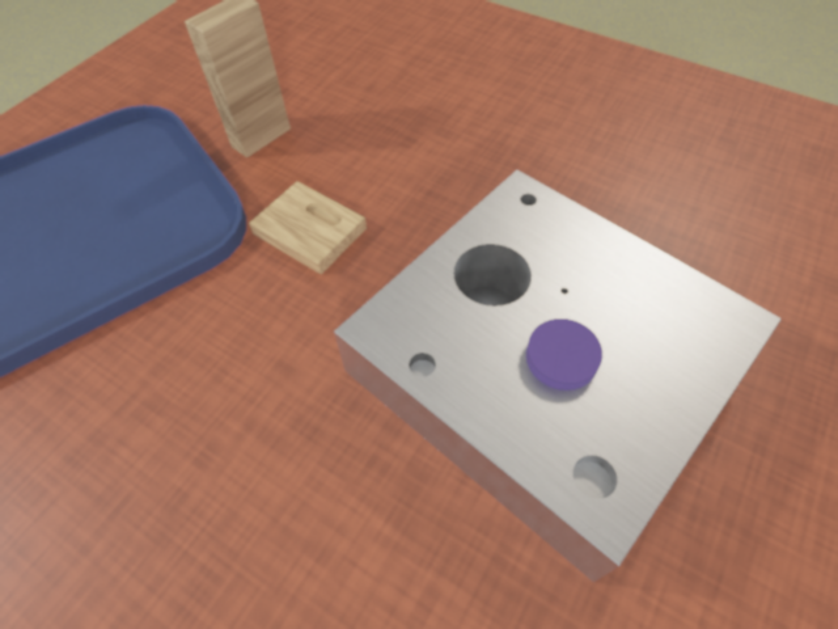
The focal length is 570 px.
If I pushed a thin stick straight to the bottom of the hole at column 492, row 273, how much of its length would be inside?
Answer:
Approx. 4.3 cm.
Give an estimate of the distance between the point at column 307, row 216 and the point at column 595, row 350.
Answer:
Approx. 21.7 cm.
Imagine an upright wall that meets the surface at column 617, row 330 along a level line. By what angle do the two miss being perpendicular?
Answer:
Approx. 0 deg.
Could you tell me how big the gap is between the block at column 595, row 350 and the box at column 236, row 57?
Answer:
Approx. 19.3 cm.
